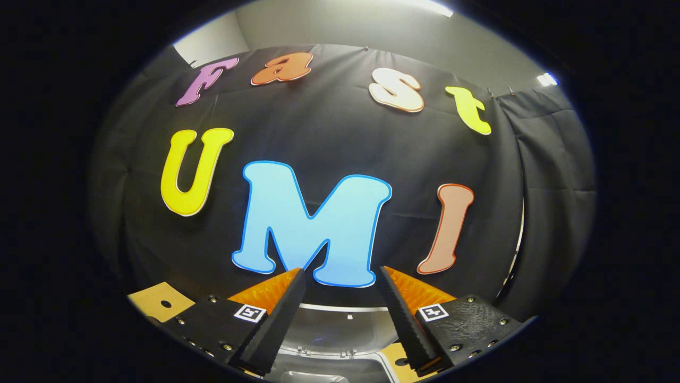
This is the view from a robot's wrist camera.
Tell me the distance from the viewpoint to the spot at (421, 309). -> Roughly 0.067 m from the viewpoint.
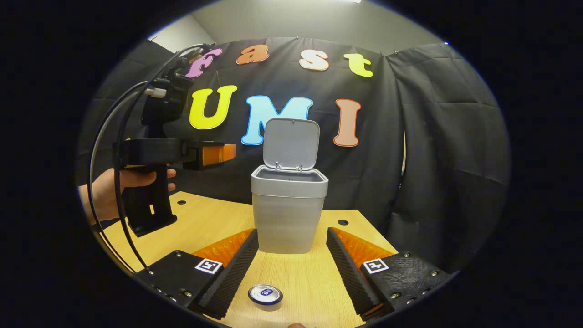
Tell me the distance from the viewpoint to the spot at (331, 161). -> Roughly 0.759 m from the viewpoint.
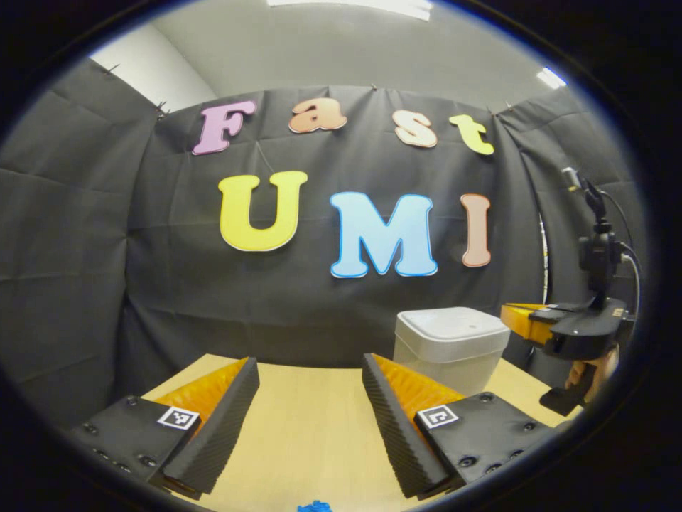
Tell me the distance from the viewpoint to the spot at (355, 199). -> Roughly 0.737 m from the viewpoint.
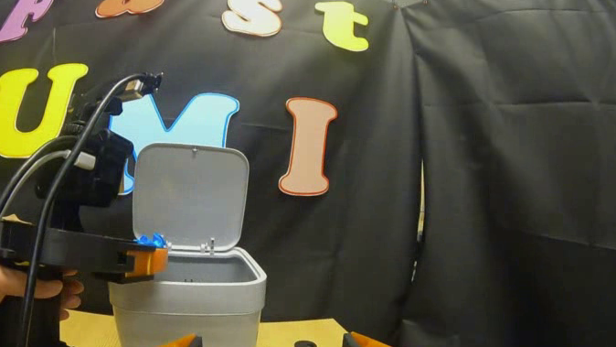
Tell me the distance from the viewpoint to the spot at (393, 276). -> Roughly 0.810 m from the viewpoint.
